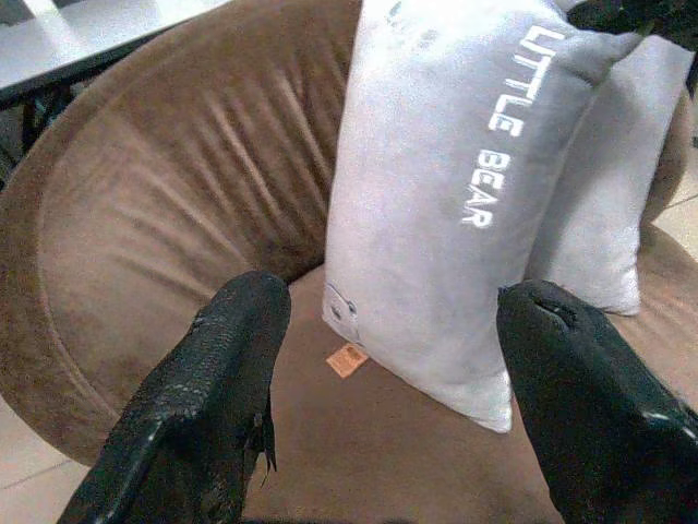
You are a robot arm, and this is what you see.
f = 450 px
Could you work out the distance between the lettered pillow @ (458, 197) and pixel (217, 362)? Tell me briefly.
From the lettered pillow @ (458, 197) to pixel (217, 362) it is 325 mm.
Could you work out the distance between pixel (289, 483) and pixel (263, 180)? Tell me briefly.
From pixel (289, 483) to pixel (263, 180) it is 387 mm.
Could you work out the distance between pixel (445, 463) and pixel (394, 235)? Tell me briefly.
From pixel (445, 463) to pixel (394, 235) it is 238 mm.
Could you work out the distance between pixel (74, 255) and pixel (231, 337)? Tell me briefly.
From pixel (74, 255) to pixel (231, 337) it is 497 mm.
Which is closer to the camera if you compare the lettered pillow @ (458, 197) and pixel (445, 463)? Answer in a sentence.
In this photo, of the lettered pillow @ (458, 197) and pixel (445, 463), the one closer to the camera is the lettered pillow @ (458, 197).
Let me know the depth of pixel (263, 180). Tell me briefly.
Pixel (263, 180) lies at roughly 628 mm from the camera.
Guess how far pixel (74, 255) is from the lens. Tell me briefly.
The depth of pixel (74, 255) is 479 mm.
